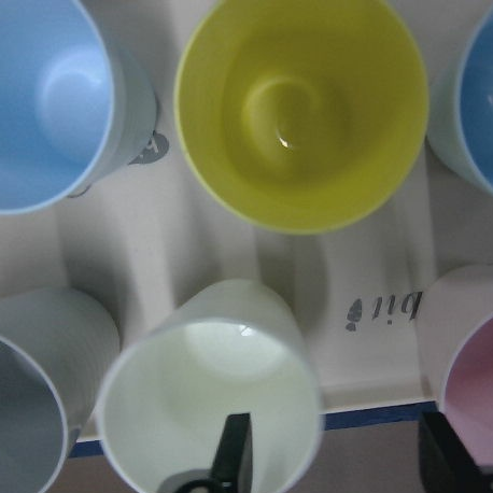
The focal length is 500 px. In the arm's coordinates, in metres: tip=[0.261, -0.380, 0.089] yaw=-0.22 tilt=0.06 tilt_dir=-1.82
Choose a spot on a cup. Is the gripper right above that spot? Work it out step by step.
Cup: pixel (52, 104)
Where the gripper would land: (322, 342)
Offset right in the image ≈ -0.120 m
Offset up in the image ≈ 0.118 m
Image right, in the arm's axes = (cos(yaw), sin(yaw)) = (cos(-0.22), sin(-0.22)) = (0.976, -0.218)
Image up, in the arm's axes = (-sin(yaw), cos(yaw)) = (0.218, 0.976)
Move = offset right * image right + offset up * image up = -0.120 * (0.976, -0.218) + 0.118 * (0.218, 0.976) = (-0.091, 0.141) m
New position = tip + move = (0.261, -0.380) + (-0.091, 0.141) = (0.170, -0.239) m
Length of the move = sqrt((-0.091)^2 + 0.141^2) = 0.168 m
Lined up (within 0.02 m)? 0.168 >= 0.02, so no
